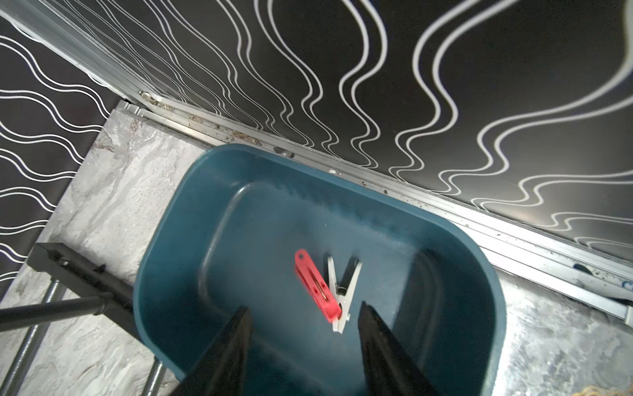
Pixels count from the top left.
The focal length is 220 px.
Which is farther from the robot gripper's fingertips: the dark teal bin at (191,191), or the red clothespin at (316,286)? dark teal bin
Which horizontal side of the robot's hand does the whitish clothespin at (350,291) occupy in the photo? right
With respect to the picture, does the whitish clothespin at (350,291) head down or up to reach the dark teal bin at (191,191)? up
